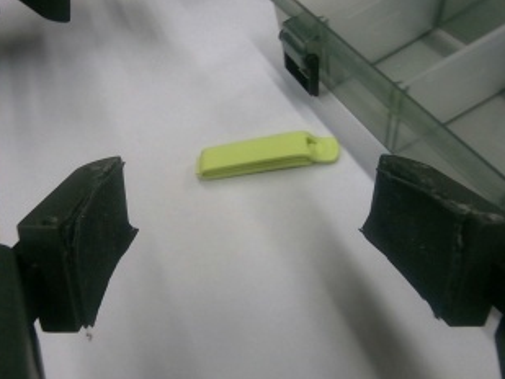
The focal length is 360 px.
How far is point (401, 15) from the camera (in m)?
0.160
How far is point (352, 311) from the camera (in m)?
0.128
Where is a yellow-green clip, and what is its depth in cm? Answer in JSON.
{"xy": [288, 149], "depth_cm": 15.5}
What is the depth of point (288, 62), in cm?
18.1
